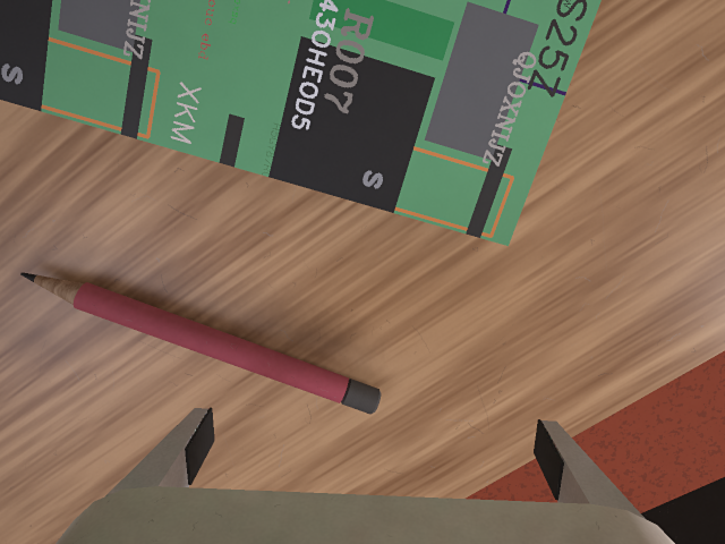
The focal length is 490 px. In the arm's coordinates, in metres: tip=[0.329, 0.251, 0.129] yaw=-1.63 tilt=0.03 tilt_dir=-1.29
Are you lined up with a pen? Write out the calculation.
Pen: at (212, 342)
Going straight down, the gripper lands at: (371, 380)
Error right in the picture ≈ -0.055 m
Error up in the picture ≈ 0.018 m
Picture right, in the arm's axes = (cos(yaw), sin(yaw)) = (cos(-1.63), sin(-1.63)) = (-0.059, -0.998)
Picture up, in the arm's axes = (-sin(yaw), cos(yaw)) = (0.998, -0.059)
Move = error right × picture right + error up × picture up = -0.055 × (-0.059, -0.998) + 0.018 × (0.998, -0.059) = (0.021, 0.054) m
Target = tip + move = (0.329, 0.251) + (0.021, 0.054) = (0.350, 0.305) m
Length of the move = √(0.021² + 0.054²) = 0.058 m
Lined up (within 0.02 m)? 0.058 ≥ 0.02, so no
